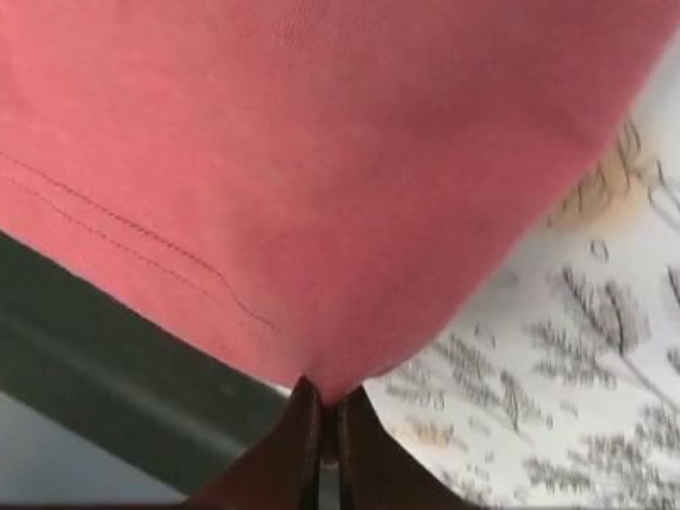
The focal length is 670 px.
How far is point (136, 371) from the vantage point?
0.228m

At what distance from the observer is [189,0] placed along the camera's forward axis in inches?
4.61

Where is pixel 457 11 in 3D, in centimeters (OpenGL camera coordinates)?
(1.7, 3.6, -10.1)

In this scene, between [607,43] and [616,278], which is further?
[616,278]

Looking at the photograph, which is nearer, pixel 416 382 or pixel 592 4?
pixel 592 4

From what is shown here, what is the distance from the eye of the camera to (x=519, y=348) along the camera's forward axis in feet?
0.497

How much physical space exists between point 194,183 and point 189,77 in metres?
0.025

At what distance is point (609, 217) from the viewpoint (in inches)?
4.75

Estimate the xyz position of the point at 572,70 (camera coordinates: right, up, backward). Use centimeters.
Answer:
(3.4, 2.7, -10.0)

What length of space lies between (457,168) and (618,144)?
26 millimetres

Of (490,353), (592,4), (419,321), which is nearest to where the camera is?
(592,4)

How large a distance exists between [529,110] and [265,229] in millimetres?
61

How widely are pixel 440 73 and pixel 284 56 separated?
0.027m

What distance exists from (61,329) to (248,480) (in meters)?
0.166

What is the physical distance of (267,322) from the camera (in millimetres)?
157

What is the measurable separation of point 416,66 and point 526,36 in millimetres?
18

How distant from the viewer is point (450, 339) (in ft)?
0.520

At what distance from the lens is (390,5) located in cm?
10.4

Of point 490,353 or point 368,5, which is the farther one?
point 490,353

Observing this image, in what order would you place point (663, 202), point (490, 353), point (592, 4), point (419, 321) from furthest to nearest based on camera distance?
point (490, 353) > point (419, 321) > point (663, 202) > point (592, 4)

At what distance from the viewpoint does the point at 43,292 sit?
0.215 meters

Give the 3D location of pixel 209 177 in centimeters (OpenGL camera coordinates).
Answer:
(-2.7, 1.6, -14.1)

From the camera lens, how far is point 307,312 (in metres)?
0.147
